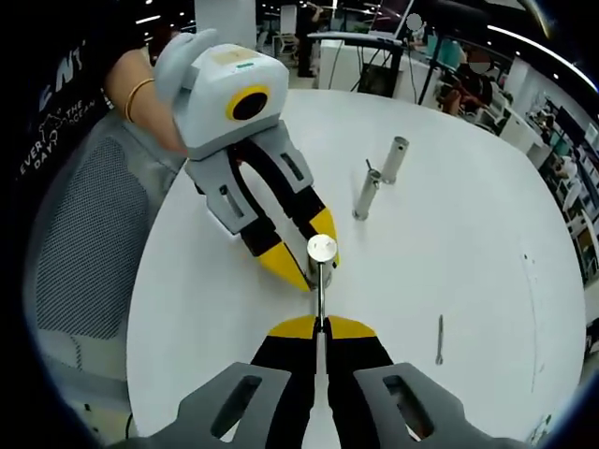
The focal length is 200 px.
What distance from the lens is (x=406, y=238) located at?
0.204m

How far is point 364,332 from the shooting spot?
83mm

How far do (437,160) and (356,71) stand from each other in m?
1.730

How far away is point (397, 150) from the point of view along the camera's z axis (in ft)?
0.665

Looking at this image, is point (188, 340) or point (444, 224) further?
point (444, 224)

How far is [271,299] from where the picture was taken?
0.168 meters

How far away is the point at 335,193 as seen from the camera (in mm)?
235

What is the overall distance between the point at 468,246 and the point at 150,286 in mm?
392

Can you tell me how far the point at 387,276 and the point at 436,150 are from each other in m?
0.289

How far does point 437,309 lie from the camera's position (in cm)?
16.1

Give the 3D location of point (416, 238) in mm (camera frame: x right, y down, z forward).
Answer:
(120, 12, 204)

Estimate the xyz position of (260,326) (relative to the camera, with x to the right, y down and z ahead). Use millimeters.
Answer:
(-45, 86, 154)

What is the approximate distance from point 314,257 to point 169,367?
0.186 m

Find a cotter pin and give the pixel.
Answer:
[320,293]

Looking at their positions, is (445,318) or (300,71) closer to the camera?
(445,318)

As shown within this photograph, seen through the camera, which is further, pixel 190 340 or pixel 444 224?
pixel 444 224

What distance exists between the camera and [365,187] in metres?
0.179

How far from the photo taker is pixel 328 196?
231 mm
